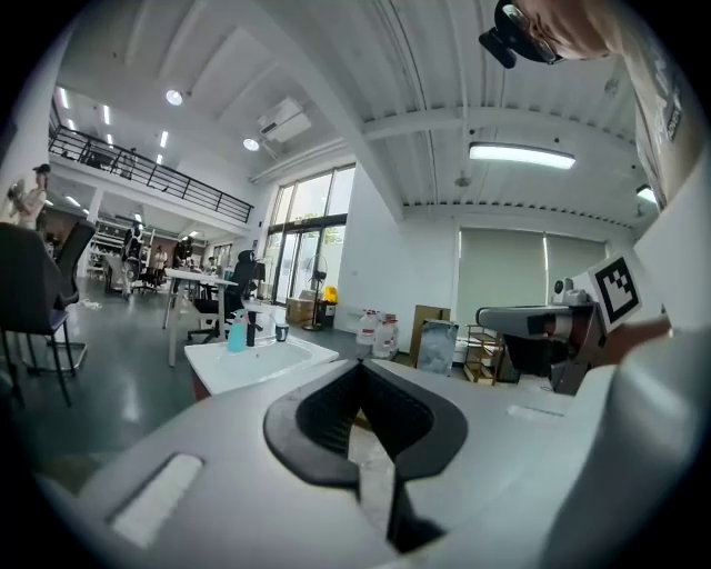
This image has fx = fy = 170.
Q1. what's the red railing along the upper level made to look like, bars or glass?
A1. the railing is black, with bars

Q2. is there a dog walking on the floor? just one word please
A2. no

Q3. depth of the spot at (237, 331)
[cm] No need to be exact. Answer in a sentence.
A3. The camera sees the spot at (237, 331) at a depth of 63 centimeters.

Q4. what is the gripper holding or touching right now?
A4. the gripper doesn't seem to be holding anything.

